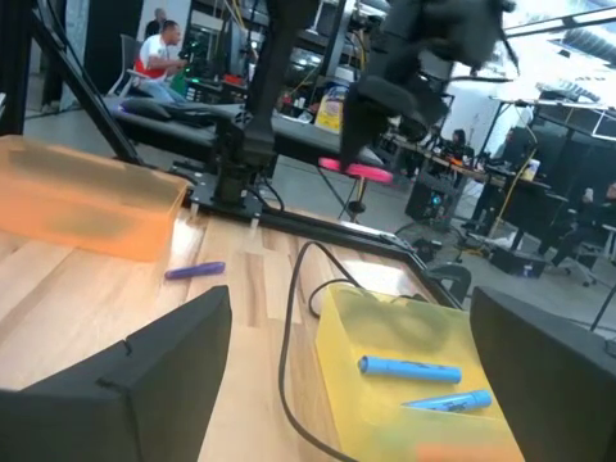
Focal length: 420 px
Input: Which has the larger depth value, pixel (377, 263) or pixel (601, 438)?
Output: pixel (377, 263)
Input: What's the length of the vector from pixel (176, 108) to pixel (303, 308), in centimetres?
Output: 84.3
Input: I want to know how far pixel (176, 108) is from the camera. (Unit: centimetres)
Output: 115.1
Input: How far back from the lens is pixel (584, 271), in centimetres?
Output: 472.5
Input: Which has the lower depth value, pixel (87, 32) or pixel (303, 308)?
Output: pixel (303, 308)
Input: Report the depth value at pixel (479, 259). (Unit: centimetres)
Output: 450.3
